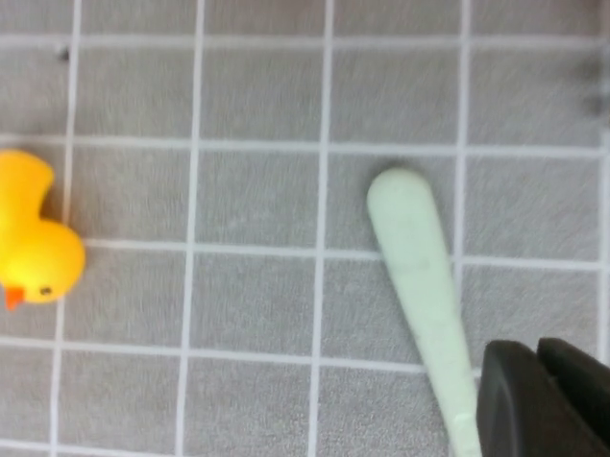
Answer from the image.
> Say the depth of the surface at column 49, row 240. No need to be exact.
Approximately 21 centimetres.
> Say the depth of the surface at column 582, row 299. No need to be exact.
Approximately 21 centimetres.
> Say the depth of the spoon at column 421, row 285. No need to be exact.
Approximately 22 centimetres.
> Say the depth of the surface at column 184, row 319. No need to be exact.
Approximately 23 centimetres.
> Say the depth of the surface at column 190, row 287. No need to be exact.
Approximately 23 centimetres.
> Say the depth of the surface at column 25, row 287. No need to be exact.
Approximately 21 centimetres.
